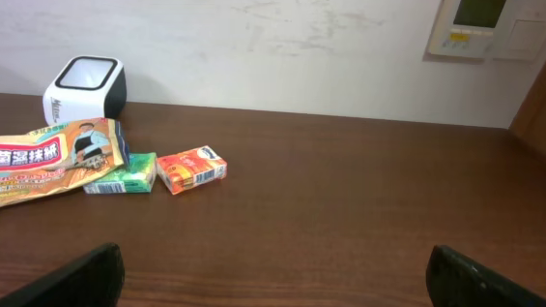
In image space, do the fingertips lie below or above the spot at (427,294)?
above

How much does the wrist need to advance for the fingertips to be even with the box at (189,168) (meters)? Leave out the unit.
0.267

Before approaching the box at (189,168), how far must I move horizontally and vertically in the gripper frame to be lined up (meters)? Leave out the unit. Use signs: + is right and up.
[-0.105, -0.116]

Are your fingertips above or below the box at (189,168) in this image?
below

